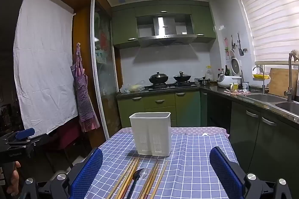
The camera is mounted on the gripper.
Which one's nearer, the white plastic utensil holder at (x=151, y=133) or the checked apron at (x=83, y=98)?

the white plastic utensil holder

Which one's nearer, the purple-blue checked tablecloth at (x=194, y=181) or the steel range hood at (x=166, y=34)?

the purple-blue checked tablecloth

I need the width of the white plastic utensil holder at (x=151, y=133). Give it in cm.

14.3 centimetres

